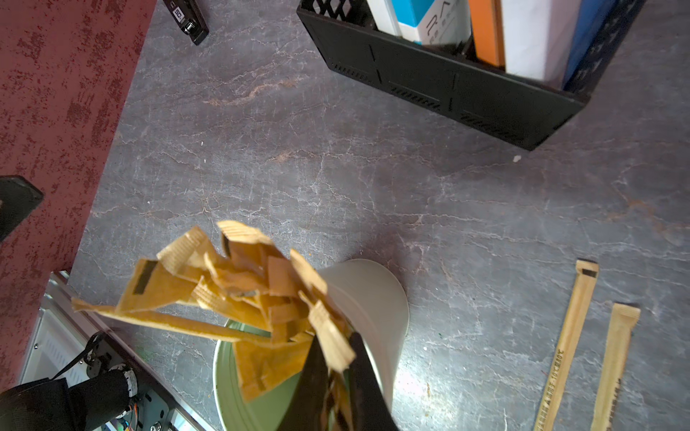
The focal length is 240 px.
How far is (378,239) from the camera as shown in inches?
10.97

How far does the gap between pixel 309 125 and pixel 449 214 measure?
0.20 meters

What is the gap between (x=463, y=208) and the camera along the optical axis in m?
0.25

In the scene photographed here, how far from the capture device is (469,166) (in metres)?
0.25

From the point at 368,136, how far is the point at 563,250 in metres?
0.22

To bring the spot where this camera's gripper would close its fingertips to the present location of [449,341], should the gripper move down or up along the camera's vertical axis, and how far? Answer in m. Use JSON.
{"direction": "down", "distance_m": 0.072}

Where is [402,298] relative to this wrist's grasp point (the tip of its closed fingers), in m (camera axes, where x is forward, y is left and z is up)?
(0.159, -0.064, -0.034)

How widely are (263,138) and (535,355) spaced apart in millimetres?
384

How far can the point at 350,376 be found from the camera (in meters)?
0.07

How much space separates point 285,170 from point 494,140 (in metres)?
0.25

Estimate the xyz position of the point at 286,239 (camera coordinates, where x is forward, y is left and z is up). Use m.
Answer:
(0.319, 0.071, -0.035)

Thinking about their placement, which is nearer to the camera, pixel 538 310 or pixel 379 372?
pixel 379 372

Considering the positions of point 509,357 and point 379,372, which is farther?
point 509,357

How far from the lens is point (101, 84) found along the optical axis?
481 mm

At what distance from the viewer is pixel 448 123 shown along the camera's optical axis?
0.27 metres

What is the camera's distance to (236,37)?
386 mm

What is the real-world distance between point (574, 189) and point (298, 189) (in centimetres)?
28.8

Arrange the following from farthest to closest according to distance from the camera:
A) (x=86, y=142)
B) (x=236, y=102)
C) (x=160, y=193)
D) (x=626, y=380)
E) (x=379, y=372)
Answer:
(x=86, y=142), (x=160, y=193), (x=236, y=102), (x=626, y=380), (x=379, y=372)

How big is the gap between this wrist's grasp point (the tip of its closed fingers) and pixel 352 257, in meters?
0.19

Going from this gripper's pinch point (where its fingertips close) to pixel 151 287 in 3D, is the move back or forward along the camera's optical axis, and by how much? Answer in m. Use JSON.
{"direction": "back", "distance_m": 0.019}

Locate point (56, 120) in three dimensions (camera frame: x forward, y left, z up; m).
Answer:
(0.442, 0.519, 0.155)

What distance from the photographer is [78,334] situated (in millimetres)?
451

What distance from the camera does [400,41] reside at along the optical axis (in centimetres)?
19.9

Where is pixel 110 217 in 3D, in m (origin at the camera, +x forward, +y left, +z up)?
(0.452, 0.430, -0.011)

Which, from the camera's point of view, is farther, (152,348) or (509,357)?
(152,348)

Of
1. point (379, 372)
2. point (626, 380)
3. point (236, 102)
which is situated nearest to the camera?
point (379, 372)

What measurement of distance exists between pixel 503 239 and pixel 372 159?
0.514 feet
